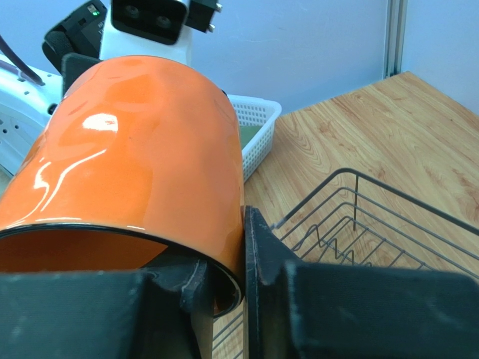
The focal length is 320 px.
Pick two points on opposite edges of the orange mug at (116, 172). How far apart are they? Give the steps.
Actual size: about 7.7 cm
Edges: (26, 157), (243, 195)
Apparent size = sqrt((243 - 26)^2 + (195 - 157)^2) = 220 px
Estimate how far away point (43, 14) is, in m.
0.624
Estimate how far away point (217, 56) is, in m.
0.756
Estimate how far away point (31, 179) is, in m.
0.097
